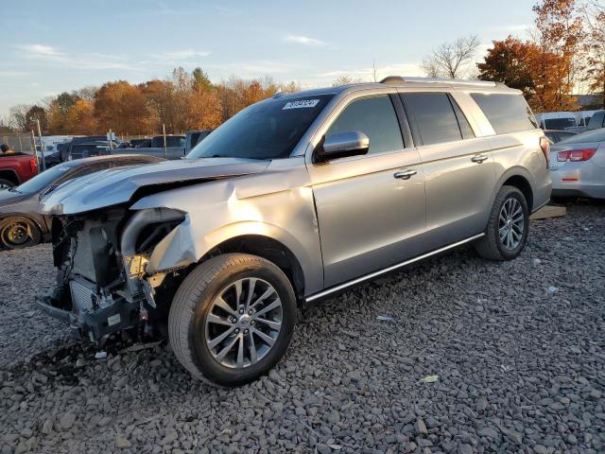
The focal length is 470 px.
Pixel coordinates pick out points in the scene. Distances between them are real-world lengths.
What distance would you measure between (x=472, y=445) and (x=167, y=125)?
5405cm

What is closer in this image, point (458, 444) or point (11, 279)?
point (458, 444)

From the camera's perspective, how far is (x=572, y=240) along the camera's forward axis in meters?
5.98

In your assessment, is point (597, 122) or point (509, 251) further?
point (597, 122)

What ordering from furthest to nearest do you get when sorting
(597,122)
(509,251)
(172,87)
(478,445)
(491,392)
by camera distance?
(172,87), (597,122), (509,251), (491,392), (478,445)

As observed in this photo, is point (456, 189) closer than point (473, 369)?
No

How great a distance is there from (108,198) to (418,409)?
2.23 m

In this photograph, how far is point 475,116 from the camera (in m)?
4.79

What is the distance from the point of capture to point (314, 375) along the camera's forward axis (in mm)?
3193

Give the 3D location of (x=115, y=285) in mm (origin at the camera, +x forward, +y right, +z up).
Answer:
(3027, -1215, -378)

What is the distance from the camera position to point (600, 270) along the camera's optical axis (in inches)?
190

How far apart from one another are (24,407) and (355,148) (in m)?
2.79

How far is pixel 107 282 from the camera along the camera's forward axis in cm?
308

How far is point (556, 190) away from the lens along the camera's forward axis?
7551 mm

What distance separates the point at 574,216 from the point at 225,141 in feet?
19.7

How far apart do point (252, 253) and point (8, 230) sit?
6.07 metres

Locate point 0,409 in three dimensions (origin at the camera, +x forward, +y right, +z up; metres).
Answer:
(3.00, -1.95, -1.17)

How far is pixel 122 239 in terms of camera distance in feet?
9.14

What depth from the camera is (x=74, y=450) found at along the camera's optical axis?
2.59 m

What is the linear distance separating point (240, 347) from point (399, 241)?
164cm

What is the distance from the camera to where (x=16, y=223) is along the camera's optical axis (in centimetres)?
752

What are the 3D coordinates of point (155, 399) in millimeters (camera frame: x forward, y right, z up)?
(3021, -955, -1121)

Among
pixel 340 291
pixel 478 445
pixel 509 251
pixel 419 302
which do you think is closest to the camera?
pixel 478 445
